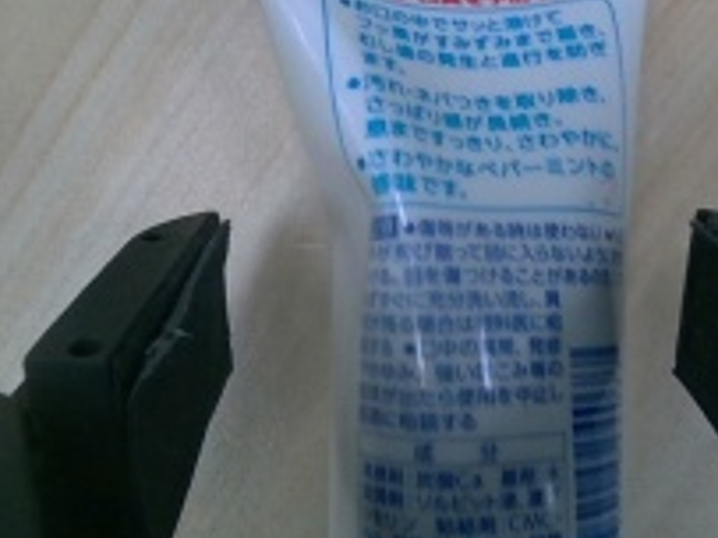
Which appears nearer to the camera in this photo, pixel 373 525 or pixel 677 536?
pixel 373 525

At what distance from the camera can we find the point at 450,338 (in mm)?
89

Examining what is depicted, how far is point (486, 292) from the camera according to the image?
9.0cm

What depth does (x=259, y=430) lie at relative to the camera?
0.128 m

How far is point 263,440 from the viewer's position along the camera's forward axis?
129mm

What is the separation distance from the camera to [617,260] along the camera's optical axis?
0.098 meters

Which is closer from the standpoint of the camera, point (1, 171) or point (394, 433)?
point (394, 433)

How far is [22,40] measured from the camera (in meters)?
0.124

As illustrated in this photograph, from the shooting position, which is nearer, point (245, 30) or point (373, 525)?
point (373, 525)

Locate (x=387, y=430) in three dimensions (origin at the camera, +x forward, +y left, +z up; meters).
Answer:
(0.091, -0.003, -0.019)

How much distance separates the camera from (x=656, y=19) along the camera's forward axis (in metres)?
0.120

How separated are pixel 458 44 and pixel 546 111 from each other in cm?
1.5

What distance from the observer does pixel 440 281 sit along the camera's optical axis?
0.293ft

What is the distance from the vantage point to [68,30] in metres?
0.124

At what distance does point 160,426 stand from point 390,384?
0.088ft

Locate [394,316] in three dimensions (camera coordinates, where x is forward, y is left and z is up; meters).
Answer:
(0.090, -0.004, -0.005)

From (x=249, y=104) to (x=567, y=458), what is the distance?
0.073 metres

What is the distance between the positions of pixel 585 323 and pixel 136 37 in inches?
3.29

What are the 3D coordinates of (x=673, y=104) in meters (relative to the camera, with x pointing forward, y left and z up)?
(0.121, -0.051, 0.027)

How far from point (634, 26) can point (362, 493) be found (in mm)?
77
